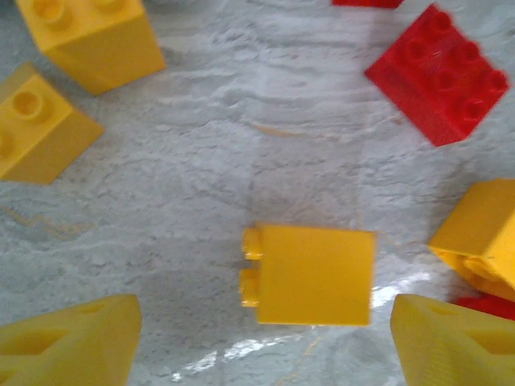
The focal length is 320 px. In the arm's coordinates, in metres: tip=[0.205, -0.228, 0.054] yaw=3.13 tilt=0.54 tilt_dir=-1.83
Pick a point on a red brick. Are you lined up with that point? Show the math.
Red brick: at (438, 72)
Where the gripper would land: (261, 304)
Error right in the picture ~ 0.070 m
Error up in the picture ~ 0.084 m
Picture right, in the arm's axes = (cos(yaw), sin(yaw)) = (cos(3.13), sin(3.13)) = (-1.000, 0.012)
Picture up, in the arm's axes = (-sin(yaw), cos(yaw)) = (-0.012, -1.000)
Move = error right * picture right + error up * picture up = 0.070 * (-1.000, 0.012) + 0.084 * (-0.012, -1.000) = (-0.071, -0.083) m
Target = tip + move = (0.205, -0.228) + (-0.071, -0.083) = (0.134, -0.311) m
Length of the move = sqrt((-0.071)**2 + (-0.083)**2) = 0.109 m
Lined up (within 0.02 m)? 0.109 >= 0.02, so no
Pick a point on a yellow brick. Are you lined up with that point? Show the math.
Yellow brick: at (310, 273)
Where the gripper would land: (261, 304)
Error right in the picture ~ 0.016 m
Error up in the picture ~ 0.009 m
Picture right, in the arm's axes = (cos(yaw), sin(yaw)) = (cos(3.13), sin(3.13)) = (-1.000, 0.012)
Picture up, in the arm's axes = (-sin(yaw), cos(yaw)) = (-0.012, -1.000)
Move = error right * picture right + error up * picture up = 0.016 * (-1.000, 0.012) + 0.009 * (-0.012, -1.000) = (-0.016, -0.009) m
Target = tip + move = (0.205, -0.228) + (-0.016, -0.009) = (0.189, -0.237) m
Length of the move = sqrt((-0.016)**2 + (-0.009)**2) = 0.018 m
Lined up (within 0.02 m)? 0.018 < 0.02, so yes
